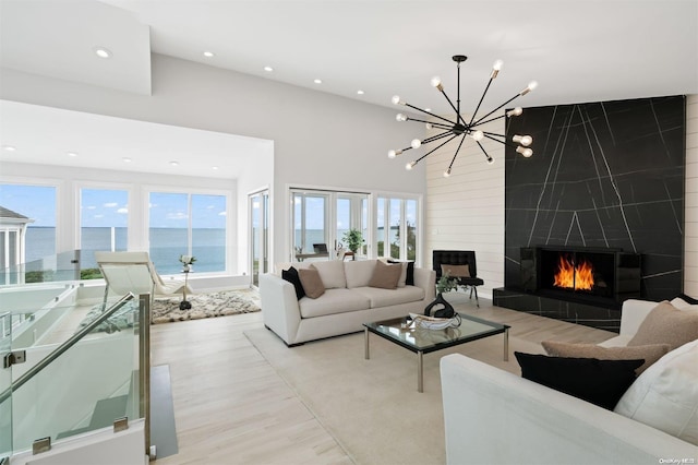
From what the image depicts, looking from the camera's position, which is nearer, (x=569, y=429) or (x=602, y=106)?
(x=569, y=429)

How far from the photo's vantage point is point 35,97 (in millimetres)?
3887

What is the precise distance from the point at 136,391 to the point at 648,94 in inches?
238

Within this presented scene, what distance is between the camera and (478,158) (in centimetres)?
630

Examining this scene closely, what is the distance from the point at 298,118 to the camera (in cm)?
571

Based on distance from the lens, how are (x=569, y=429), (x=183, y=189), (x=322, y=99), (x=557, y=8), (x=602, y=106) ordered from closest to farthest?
1. (x=569, y=429)
2. (x=557, y=8)
3. (x=602, y=106)
4. (x=322, y=99)
5. (x=183, y=189)

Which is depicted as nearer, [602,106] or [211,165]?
[602,106]

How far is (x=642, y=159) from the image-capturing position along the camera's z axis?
439 centimetres

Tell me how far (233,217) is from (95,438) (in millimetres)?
6389

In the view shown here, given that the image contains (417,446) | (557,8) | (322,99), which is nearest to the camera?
(417,446)

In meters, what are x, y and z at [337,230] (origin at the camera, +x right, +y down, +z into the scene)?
(-0.22, -0.03, 6.46)

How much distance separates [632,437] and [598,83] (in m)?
4.38

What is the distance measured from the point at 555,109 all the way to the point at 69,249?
8.82 meters

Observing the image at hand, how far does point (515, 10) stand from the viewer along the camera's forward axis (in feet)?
9.29

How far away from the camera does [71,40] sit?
324 centimetres

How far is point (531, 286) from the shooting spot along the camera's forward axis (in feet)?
17.4

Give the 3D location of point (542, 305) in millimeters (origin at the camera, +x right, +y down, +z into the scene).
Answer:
(2867, 1074, 5000)

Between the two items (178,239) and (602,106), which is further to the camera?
(178,239)

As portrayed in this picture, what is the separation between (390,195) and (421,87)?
2.43 m

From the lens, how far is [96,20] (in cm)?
297

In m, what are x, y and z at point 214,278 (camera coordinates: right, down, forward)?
(-2.75, 0.95, 6.89)

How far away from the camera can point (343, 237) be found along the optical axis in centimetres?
657

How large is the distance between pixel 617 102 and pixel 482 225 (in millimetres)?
2627
